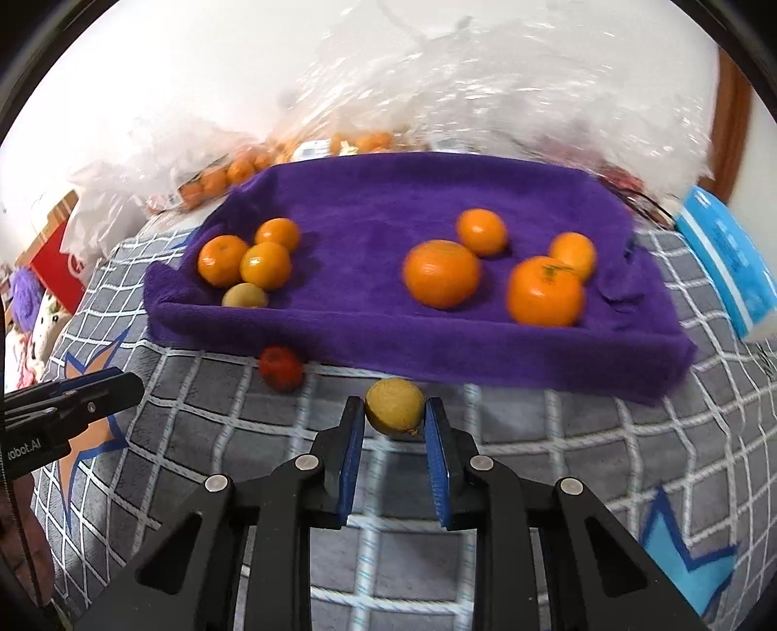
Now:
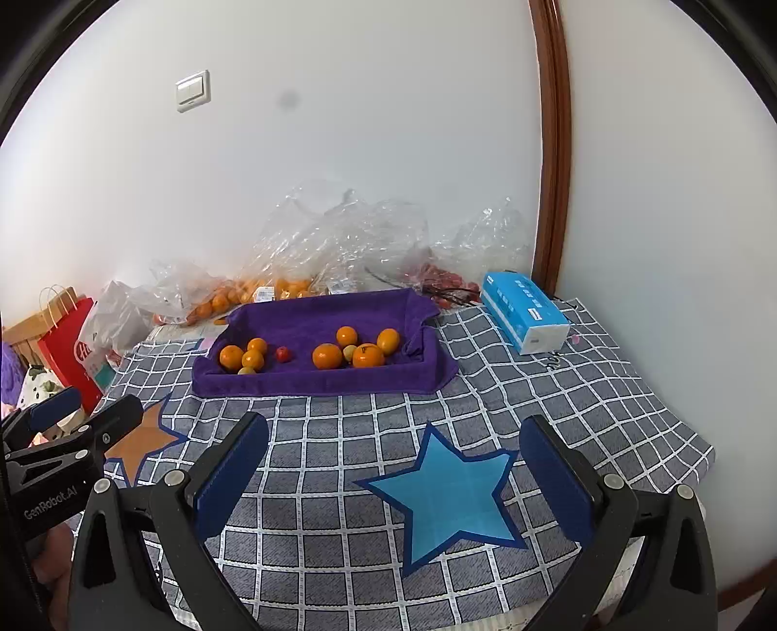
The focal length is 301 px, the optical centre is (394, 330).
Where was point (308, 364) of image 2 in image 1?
[388, 286]
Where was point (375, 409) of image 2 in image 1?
[559, 437]
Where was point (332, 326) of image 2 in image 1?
[440, 209]
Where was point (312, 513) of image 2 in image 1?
out of view
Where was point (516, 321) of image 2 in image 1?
[749, 284]
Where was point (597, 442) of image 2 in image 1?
out of view
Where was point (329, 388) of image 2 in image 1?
[447, 366]
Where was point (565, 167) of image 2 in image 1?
out of view
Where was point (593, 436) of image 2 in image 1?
out of view
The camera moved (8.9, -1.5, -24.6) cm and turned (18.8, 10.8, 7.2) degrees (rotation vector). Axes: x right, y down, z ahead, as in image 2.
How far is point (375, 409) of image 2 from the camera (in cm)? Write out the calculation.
Match in image 1: (559, 437)
Lens distortion: too large to triangulate
Depth ≈ 36.1 cm
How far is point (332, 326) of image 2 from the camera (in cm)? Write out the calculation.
Match in image 1: (440, 209)
Lens distortion: too large to triangulate
Depth ≈ 50.6 cm
